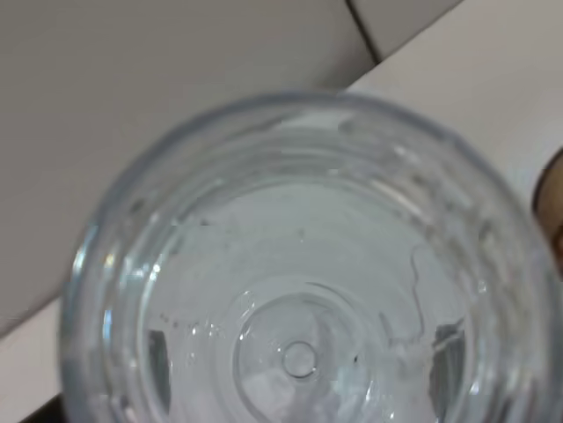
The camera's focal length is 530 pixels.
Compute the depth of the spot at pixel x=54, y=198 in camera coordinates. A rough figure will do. 35 cm
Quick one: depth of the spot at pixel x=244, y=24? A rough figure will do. 34 cm
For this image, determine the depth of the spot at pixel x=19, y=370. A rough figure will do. 33 cm
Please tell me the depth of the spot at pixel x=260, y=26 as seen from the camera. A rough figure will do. 34 cm
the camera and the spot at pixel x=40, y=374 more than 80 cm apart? no
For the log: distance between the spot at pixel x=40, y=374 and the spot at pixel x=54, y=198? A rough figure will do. 11 cm
